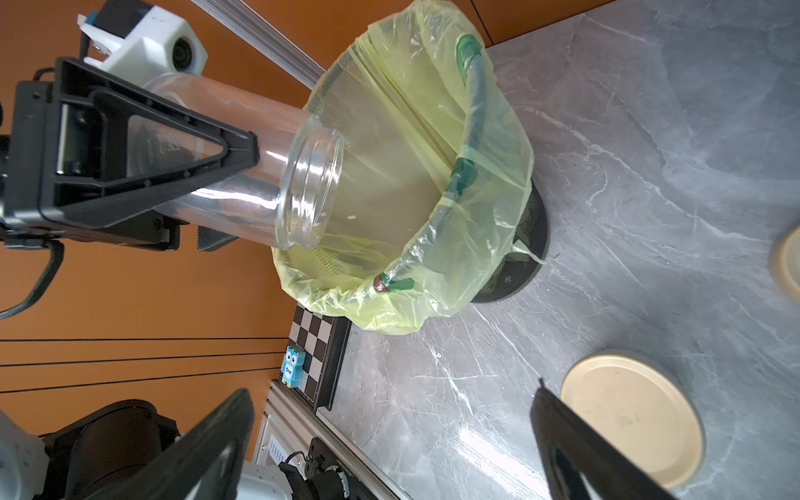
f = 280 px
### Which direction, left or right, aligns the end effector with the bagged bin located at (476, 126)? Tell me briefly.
It's right for the bagged bin located at (476, 126).

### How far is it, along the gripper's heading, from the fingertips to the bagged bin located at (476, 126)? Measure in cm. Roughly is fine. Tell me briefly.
Close to 11cm.

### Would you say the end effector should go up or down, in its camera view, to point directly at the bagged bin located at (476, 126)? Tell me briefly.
Shift up, then it points at the bagged bin located at (476, 126).

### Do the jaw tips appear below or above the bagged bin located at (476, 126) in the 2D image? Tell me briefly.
In the 2D image, the jaw tips are below the bagged bin located at (476, 126).

